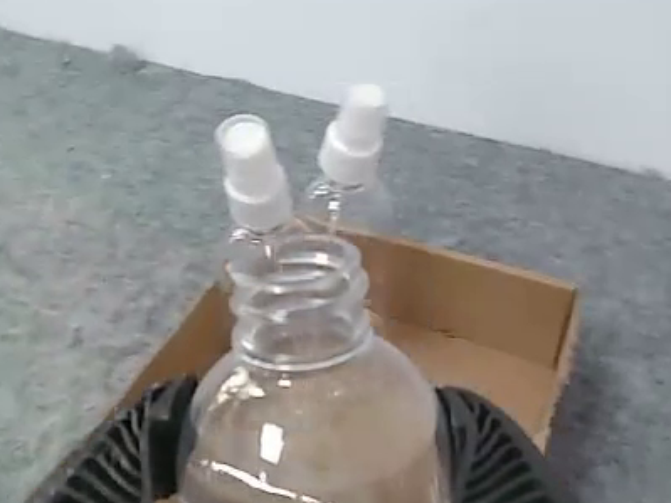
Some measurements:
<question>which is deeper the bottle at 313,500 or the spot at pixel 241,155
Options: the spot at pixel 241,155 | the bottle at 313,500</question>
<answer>the spot at pixel 241,155</answer>
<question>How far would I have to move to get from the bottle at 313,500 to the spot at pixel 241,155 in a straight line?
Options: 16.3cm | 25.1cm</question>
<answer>16.3cm</answer>
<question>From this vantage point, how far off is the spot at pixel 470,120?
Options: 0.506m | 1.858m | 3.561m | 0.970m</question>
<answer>0.506m</answer>
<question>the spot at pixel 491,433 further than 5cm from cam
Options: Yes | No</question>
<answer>Yes</answer>
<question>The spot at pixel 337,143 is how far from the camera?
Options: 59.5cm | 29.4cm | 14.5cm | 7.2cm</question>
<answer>29.4cm</answer>
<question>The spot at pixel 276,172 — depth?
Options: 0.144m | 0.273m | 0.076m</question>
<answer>0.273m</answer>
